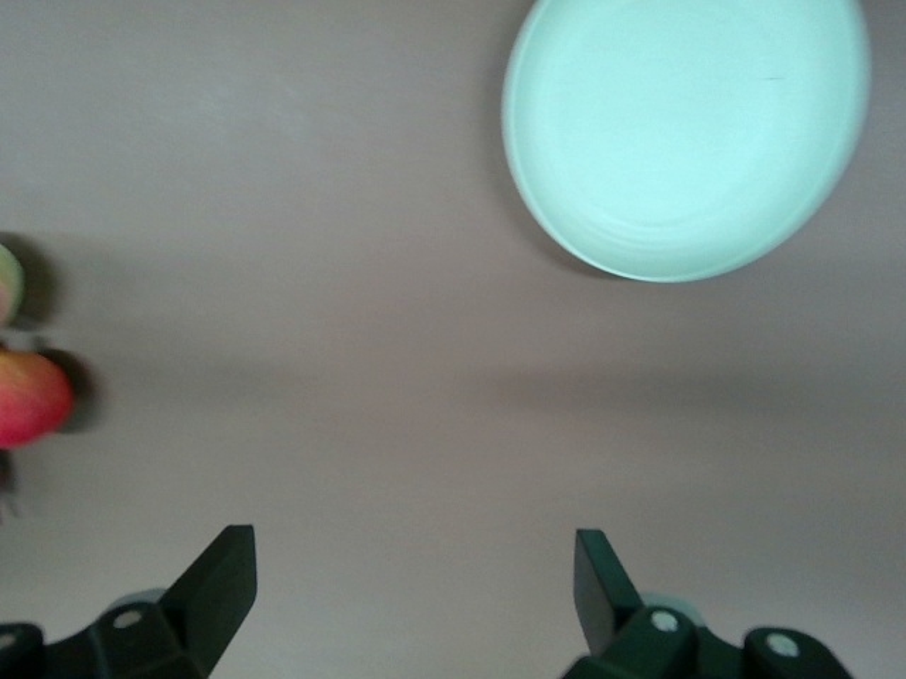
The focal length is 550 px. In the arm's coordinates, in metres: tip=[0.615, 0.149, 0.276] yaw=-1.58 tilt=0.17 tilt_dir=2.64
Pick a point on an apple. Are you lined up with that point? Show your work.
Apple: at (36, 389)
Going straight down, the gripper lands at: (468, 323)
Gap right in the image ≈ -0.339 m
Gap up in the image ≈ -0.047 m
Image right, in the arm's axes = (cos(yaw), sin(yaw)) = (cos(-1.58), sin(-1.58)) = (-0.009, -1.000)
Image up, in the arm's axes = (-sin(yaw), cos(yaw)) = (1.000, -0.009)
Move = gap right × image right + gap up × image up = -0.339 × (-0.009, -1.000) + (-0.047) × (1.000, -0.009) = (-0.044, 0.339) m
New position = tip + move = (0.615, 0.149) + (-0.044, 0.339) = (0.571, 0.488) m
Length of the move = √((-0.044)² + 0.339²) = 0.342 m
Lined up (within 0.02 m)? 0.342 ≥ 0.02, so no
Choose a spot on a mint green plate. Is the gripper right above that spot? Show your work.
Mint green plate: at (681, 130)
Going straight down, the gripper lands at: (468, 323)
Gap right in the image ≈ 0.149 m
Gap up in the image ≈ 0.140 m
Image right, in the arm's axes = (cos(yaw), sin(yaw)) = (cos(-1.58), sin(-1.58)) = (-0.009, -1.000)
Image up, in the arm's axes = (-sin(yaw), cos(yaw)) = (1.000, -0.009)
Move = gap right × image right + gap up × image up = 0.149 × (-0.009, -1.000) + 0.140 × (1.000, -0.009) = (0.139, -0.150) m
New position = tip + move = (0.615, 0.149) + (0.139, -0.150) = (0.754, -0.001) m
Length of the move = √(0.139² + (-0.150)²) = 0.205 m
Lined up (within 0.02 m)? 0.205 ≥ 0.02, so no
